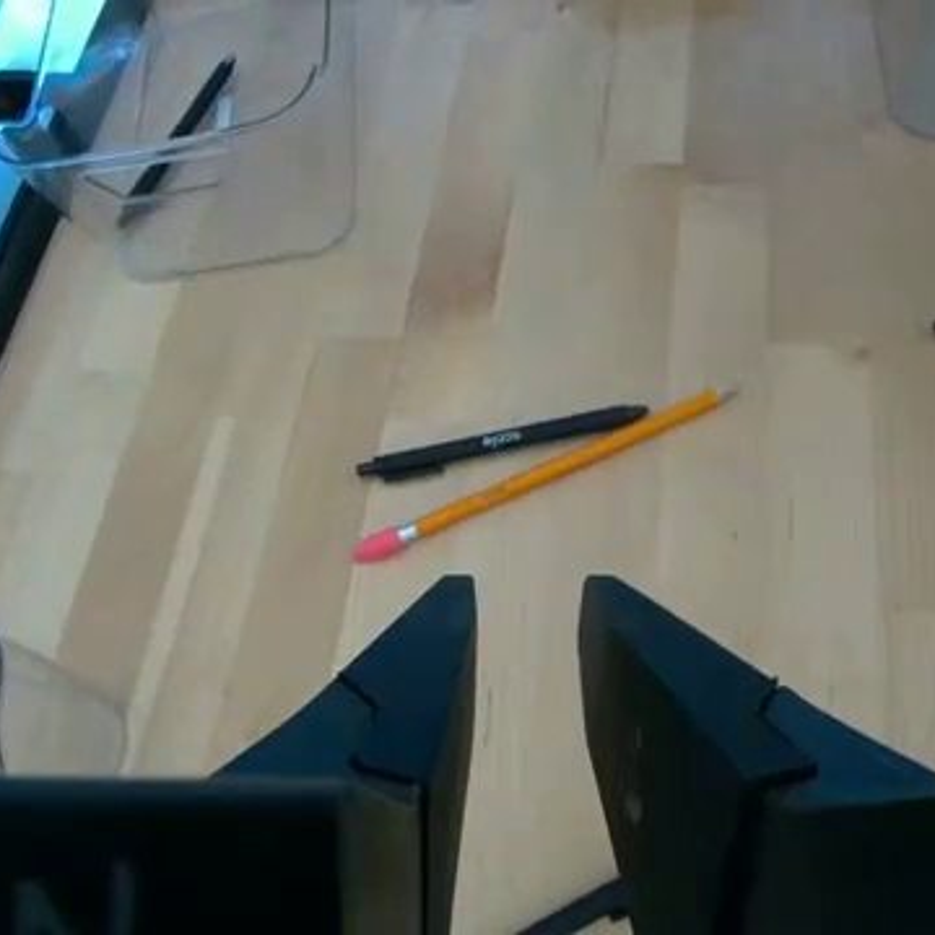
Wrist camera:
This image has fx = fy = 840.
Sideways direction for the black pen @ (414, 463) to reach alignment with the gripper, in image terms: right.
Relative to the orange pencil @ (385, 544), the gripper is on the right.
